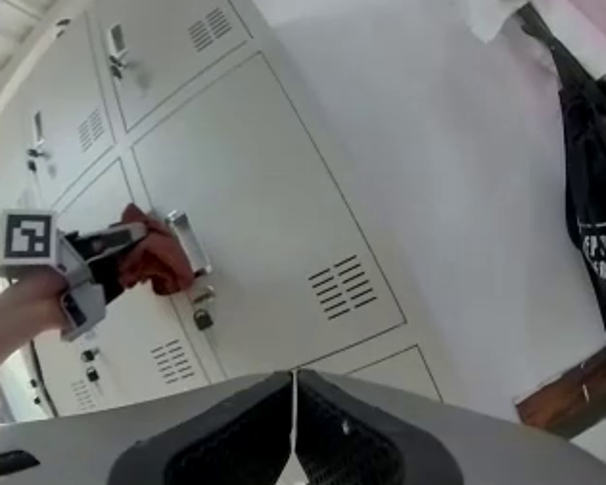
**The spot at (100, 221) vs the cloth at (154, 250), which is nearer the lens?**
the cloth at (154, 250)

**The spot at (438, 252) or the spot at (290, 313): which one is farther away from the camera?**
the spot at (438, 252)

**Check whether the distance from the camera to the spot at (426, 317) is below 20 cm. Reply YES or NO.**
NO

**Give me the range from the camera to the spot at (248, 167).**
approximately 37.5 cm

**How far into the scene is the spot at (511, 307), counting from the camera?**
approximately 67.6 cm

